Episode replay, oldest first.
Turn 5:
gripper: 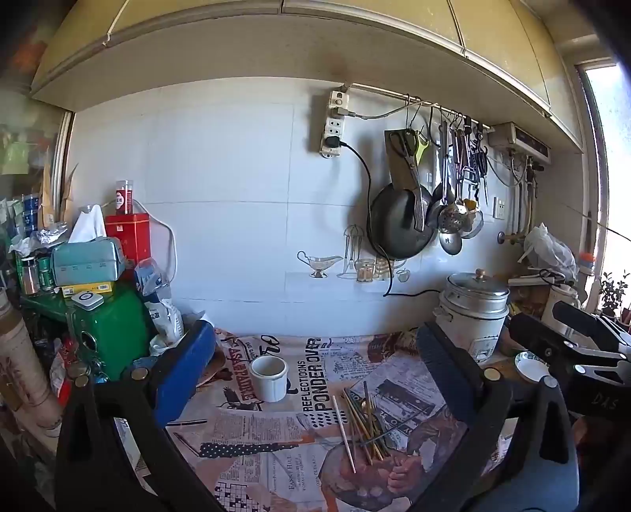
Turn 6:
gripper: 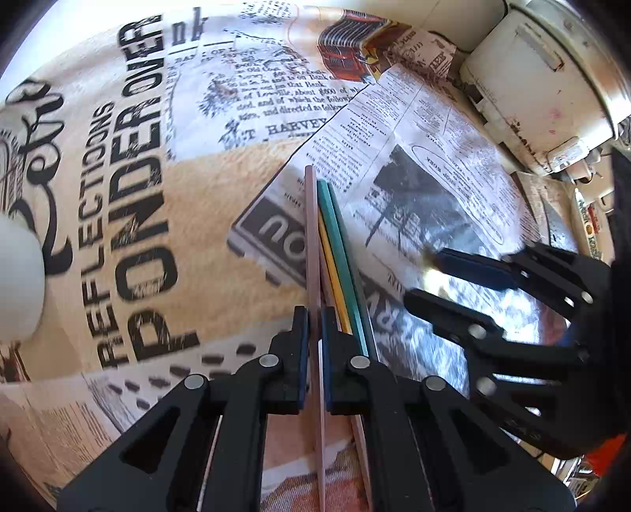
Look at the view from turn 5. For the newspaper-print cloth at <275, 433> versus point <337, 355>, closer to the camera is the newspaper-print cloth at <275, 433>.
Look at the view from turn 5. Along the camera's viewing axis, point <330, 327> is 30.0 inches out.
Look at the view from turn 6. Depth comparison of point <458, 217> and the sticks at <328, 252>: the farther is point <458, 217>.
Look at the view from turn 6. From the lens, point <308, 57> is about 7.4 inches away.
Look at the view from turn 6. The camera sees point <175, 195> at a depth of 4.9 inches.
